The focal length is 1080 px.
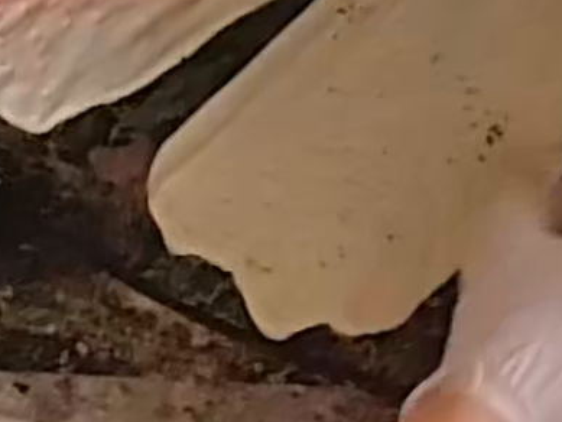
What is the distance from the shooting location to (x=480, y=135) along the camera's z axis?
1.695 ft

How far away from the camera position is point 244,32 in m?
0.56

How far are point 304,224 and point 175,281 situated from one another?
65mm

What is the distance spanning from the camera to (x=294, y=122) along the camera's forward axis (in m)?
0.53

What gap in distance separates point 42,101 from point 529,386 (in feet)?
0.99

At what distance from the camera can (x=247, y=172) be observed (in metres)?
0.52

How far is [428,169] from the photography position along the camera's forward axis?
0.51 m

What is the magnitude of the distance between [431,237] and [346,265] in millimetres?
41

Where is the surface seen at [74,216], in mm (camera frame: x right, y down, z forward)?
(-99, 3, 529)

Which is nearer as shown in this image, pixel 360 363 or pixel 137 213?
pixel 360 363

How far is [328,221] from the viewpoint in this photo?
0.51 meters

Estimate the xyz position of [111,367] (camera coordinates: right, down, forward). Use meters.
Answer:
(-0.086, 0.080, 0.558)

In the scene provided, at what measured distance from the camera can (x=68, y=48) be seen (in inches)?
21.91

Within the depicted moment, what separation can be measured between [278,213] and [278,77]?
0.07 metres

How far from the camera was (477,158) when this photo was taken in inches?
20.13

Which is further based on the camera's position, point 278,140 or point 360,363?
point 278,140

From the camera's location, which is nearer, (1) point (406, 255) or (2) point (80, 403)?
(1) point (406, 255)

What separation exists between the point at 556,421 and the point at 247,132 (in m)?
0.23

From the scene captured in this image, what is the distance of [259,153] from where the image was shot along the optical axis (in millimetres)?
526

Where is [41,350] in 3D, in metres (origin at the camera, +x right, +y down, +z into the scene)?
(-0.123, 0.072, 0.565)

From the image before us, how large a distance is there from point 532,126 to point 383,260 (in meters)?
0.10
